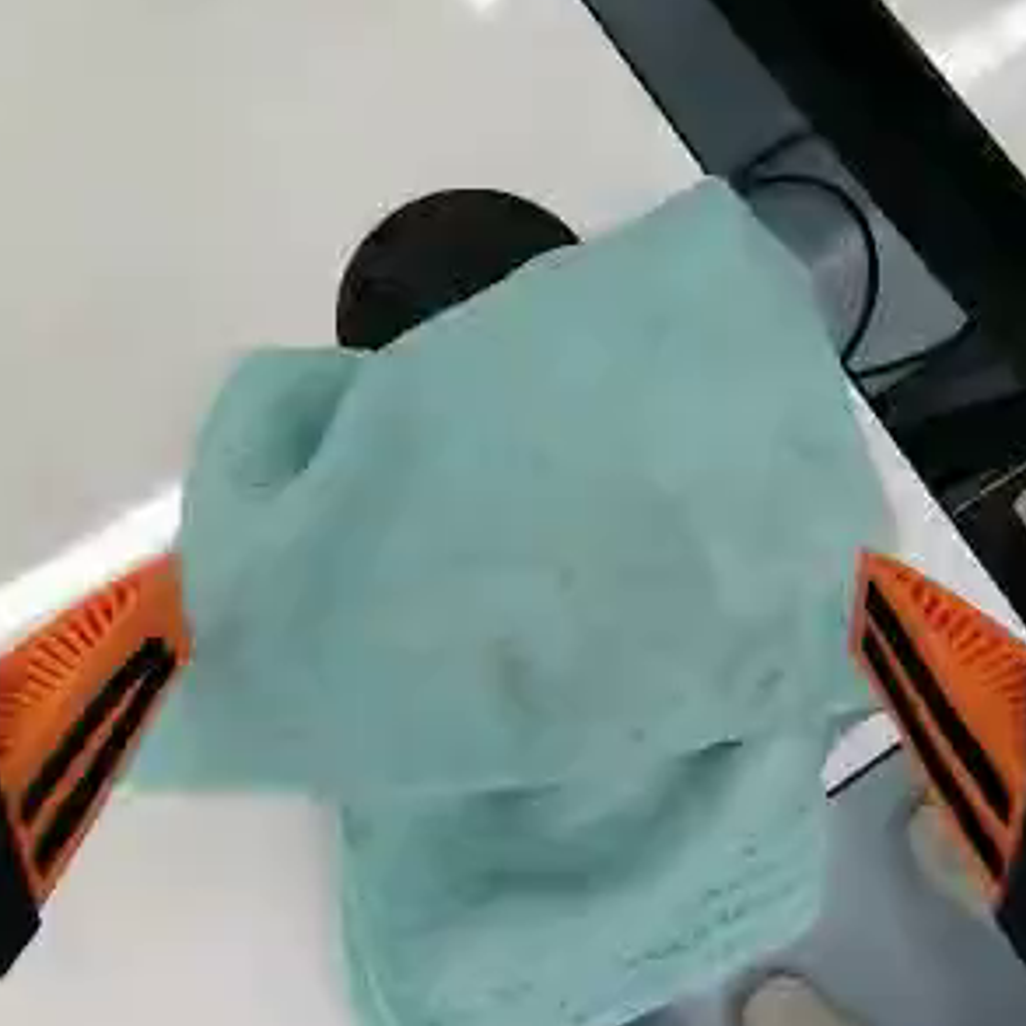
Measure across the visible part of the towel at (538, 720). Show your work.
True size ≈ 19.6 cm
Endpoints: (396, 340), (646, 1009)
Size in the image = sqrt((646 - 396)^2 + (1009 - 340)^2) = 714 px
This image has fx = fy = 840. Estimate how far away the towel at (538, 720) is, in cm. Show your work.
Distance = focal length * true size / size in the image = 840 * 19.6 / 714 = 23.1 cm
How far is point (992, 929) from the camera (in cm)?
96.5
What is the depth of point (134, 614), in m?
0.159
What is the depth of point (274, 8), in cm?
30.2
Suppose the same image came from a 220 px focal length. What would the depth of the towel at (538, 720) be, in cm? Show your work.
Distance = focal length * true size / size in the image = 220 * 19.6 / 714 = 6.0 cm
